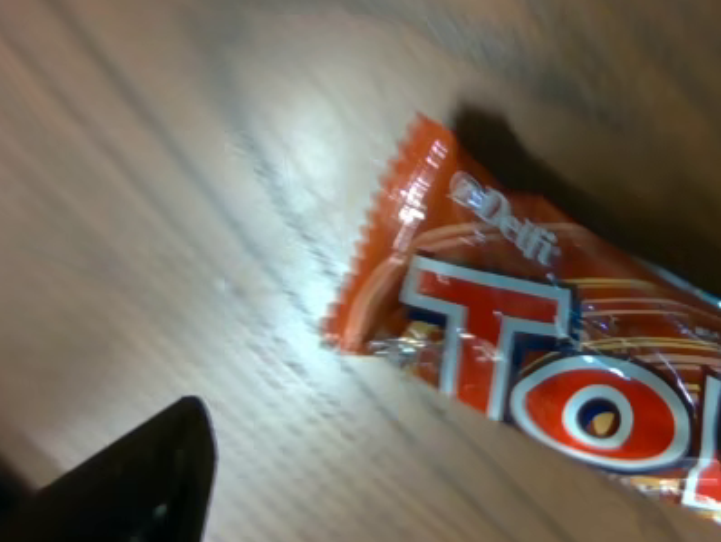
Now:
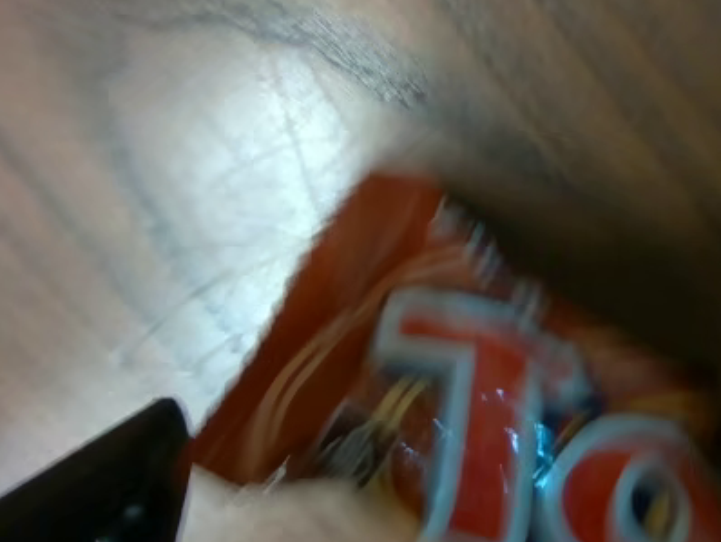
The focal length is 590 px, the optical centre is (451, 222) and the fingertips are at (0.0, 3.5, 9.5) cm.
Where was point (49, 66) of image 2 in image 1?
[184, 40]
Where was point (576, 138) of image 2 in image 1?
[610, 76]
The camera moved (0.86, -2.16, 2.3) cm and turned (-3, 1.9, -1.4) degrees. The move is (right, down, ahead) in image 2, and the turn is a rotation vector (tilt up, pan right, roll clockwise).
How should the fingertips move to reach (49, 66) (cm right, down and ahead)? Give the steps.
In image 1: (184, 40)
Lens distortion: small
With the camera's turn undone = (184, 40) rotated by (3, -1.9, 1.4) degrees = (160, -5)
Disparity in x = 160 - 49 = 111 px
Pixels from centre = 160 - 451 = -291 px
Depth = (focal length · move right - pixels from centre · move ahead) / disparity = (590 · 0.86 - (-291) · 2.3) / 111 = (507.4 - (-669.3)) / 111 = 1176.7 / 111 = 10.6 cm
Right of the camera = (x - centre x) · depth / focal length = (49 - 451) · 10.6 / 590 = -7.2 cm
Down from the camera = (y - centre y) · depth / focal length = (66 - 222) · 10.6 / 590 = -2.8 cm
From the fingertips = (right, down, depth) - fingertips = (-7.2, -2.8, 10.6) - (0.0, 3.5, 9.5) = (-7.2, -6.3, 1.1) cm
Is that point where the fingertips would close? no
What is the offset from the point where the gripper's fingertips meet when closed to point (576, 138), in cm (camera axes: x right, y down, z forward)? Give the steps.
In image 1: (610, 76)
Lens distortion: small
With the camera's turn undone = (610, 76) rotated by (3, -1.9, 1.4) degrees = (595, 48)
Disparity in y = 48 - 138 = -90 px
Pixels from centre = 48 - 222 = -174 px
Depth = (focal length · move down - pixels from centre · move ahead) / disparity = (590 · (-2.16) - (-174) · 2.3) / (-90) = (-1274.4 - (-400.2)) / (-90) = -874.2 / (-90) = 9.7 cm
Right of the camera = (x - centre x) · depth / focal length = (576 - 451) · 9.7 / 590 = 2.1 cm
Down from the camera = (y - centre y) · depth / focal length = (138 - 222) · 9.7 / 590 = -1.4 cm
From the fingertips = (right, down, depth) - fingertips = (2.1, -1.4, 9.7) - (0.0, 3.5, 9.5) = (2.1, -4.9, 0.2) cm
Is that point where the fingertips would close? no
